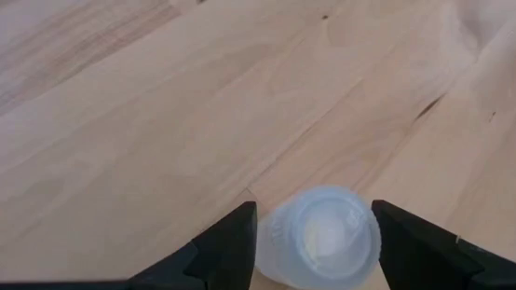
What's the lateral misalignment of the small translucent white bottle at (316, 237) relative to the jaws? Answer: left by 0.3 centimetres
Estimate the distance from the camera to the small translucent white bottle at (316, 237). Answer: 9.1 centimetres
